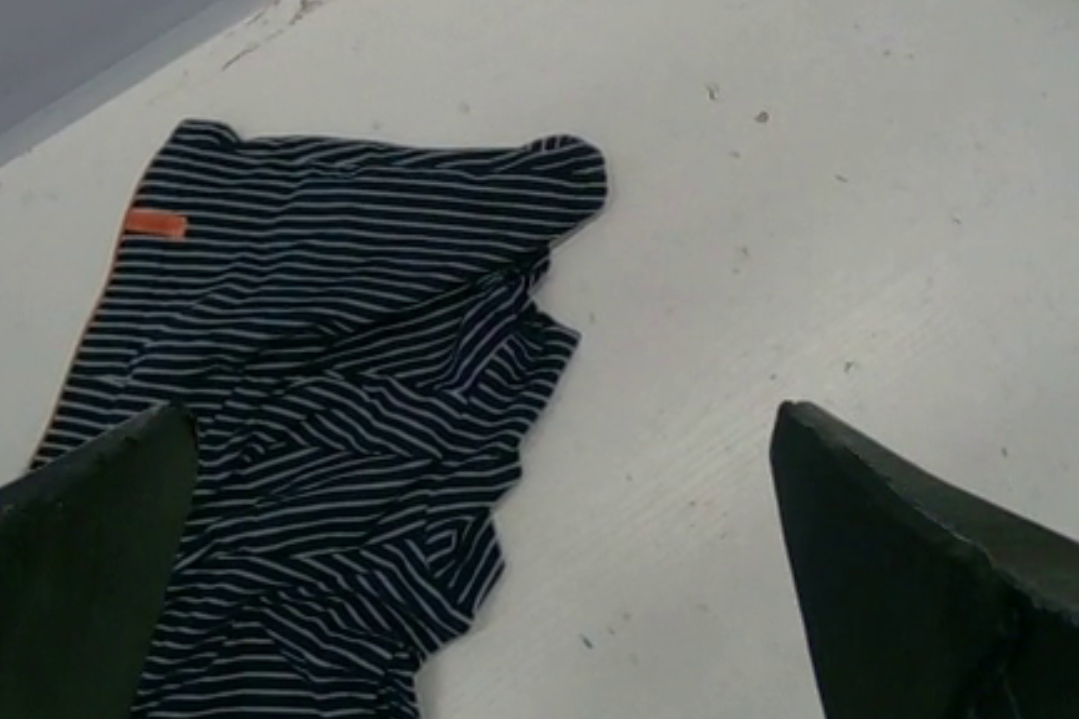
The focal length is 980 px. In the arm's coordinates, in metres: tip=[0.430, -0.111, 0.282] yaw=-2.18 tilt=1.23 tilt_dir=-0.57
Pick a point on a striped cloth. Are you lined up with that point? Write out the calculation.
Striped cloth: pixel (343, 325)
Spot straight below the gripper: (581, 567)
Offset right in the picture ≈ -0.101 m
Offset up in the picture ≈ 0.100 m
Picture right, in the arm's axes = (cos(yaw), sin(yaw)) = (cos(-2.18), sin(-2.18)) = (-0.572, -0.820)
Picture up, in the arm's axes = (-sin(yaw), cos(yaw)) = (0.820, -0.572)
Move = offset right * picture right + offset up * picture up = -0.101 * (-0.572, -0.820) + 0.100 * (0.820, -0.572) = (0.140, 0.026) m
New position = tip + move = (0.430, -0.111) + (0.140, 0.026) = (0.570, -0.085) m
Length of the move = sqrt(0.140^2 + 0.026^2) = 0.142 m
Lined up (within 0.02 m)? 0.142 >= 0.02, so no
